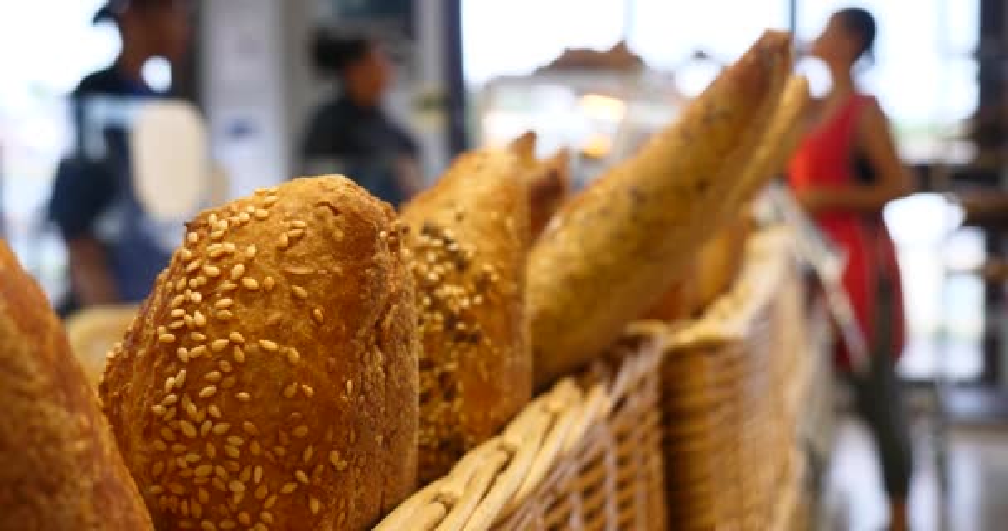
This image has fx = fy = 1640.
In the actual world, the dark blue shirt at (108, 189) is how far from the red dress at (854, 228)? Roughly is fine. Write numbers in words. Seven feet.
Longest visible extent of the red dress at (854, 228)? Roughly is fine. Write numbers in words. Two feet.
